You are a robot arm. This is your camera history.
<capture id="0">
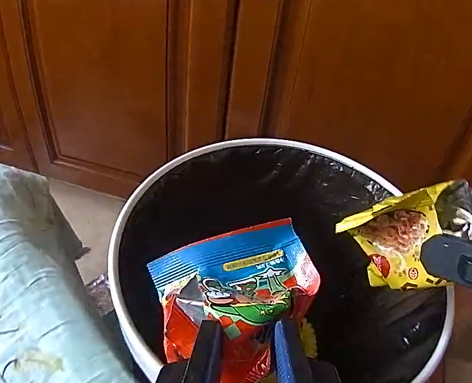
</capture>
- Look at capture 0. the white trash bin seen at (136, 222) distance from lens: 22.8 cm
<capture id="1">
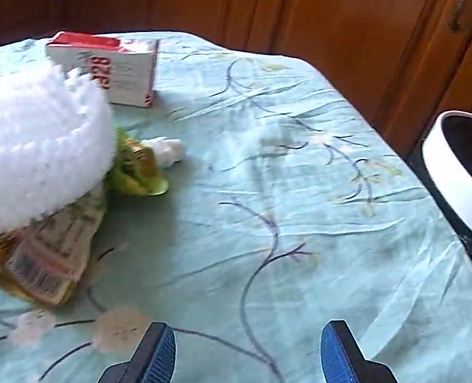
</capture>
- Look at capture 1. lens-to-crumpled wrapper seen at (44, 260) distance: 16.6 cm
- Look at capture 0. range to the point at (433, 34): 44.7 cm
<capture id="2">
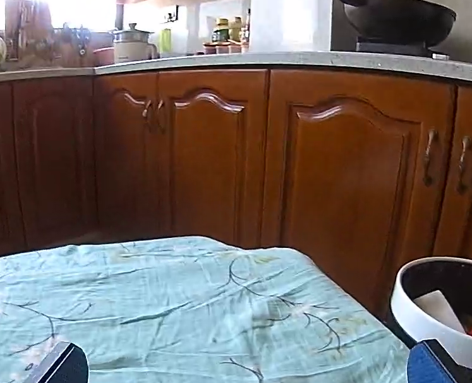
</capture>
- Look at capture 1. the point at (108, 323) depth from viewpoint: 16.3 cm
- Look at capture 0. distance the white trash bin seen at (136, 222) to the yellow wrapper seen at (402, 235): 14.9 cm
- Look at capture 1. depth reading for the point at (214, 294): 18.6 cm
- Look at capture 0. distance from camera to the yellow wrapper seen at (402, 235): 17.2 cm
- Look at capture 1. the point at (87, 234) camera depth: 18.0 cm
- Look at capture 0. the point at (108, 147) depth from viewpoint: 76.0 cm
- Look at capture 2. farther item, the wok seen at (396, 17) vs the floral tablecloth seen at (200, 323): The wok
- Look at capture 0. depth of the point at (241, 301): 13.8 cm
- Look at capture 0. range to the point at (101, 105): 69.2 cm
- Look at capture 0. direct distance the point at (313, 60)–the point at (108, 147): 44.2 cm
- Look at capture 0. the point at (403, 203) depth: 16.5 cm
